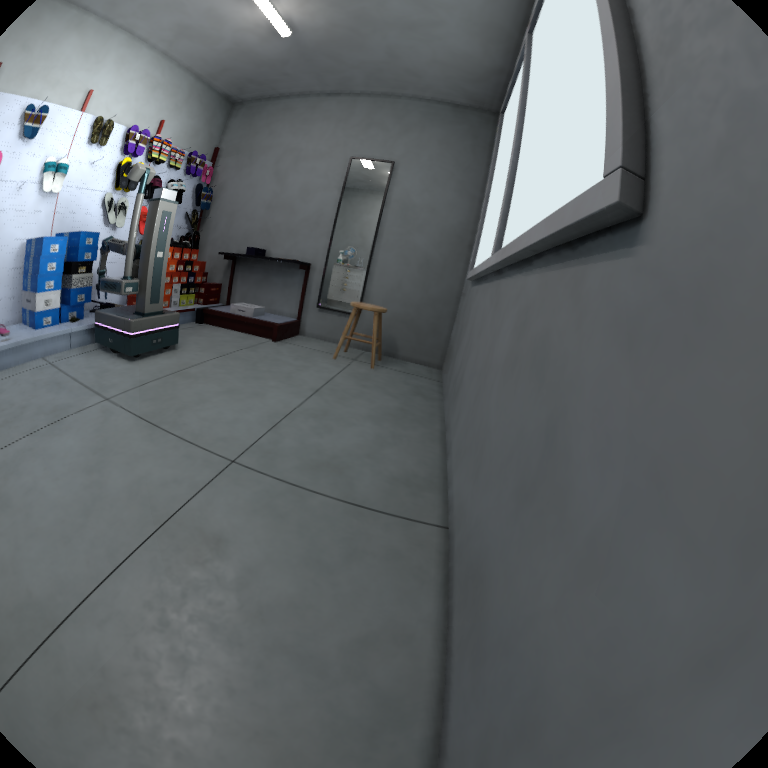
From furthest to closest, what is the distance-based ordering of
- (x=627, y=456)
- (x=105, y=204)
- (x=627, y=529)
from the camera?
(x=105, y=204), (x=627, y=456), (x=627, y=529)

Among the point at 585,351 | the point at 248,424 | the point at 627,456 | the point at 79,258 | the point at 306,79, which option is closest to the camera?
the point at 627,456

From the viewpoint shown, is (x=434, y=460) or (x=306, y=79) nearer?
(x=434, y=460)

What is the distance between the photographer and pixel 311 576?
60.5cm

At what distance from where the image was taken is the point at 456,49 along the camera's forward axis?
127.5 centimetres

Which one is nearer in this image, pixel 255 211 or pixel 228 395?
pixel 228 395

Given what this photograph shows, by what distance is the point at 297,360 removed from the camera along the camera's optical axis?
213.7 centimetres

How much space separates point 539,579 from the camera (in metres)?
0.301

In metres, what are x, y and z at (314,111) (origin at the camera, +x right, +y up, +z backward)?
(-0.702, 2.751, -2.251)

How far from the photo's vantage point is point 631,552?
17.6 centimetres

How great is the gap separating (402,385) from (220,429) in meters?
1.292

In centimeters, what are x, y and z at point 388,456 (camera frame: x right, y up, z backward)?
(1.8, -28.4, -120.3)

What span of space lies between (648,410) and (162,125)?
356.7 cm

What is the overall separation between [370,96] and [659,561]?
3.574 meters

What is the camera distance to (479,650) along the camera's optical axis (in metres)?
0.351

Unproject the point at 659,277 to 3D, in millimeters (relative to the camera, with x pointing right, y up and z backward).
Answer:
(276, 107, -214)

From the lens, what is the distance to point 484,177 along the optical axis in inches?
88.49

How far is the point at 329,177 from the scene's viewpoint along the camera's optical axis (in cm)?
245.4

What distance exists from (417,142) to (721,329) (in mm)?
3017

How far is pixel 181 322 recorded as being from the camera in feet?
7.949

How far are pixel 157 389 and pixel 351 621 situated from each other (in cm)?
132.0

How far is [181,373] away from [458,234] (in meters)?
2.359

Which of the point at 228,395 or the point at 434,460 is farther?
the point at 228,395
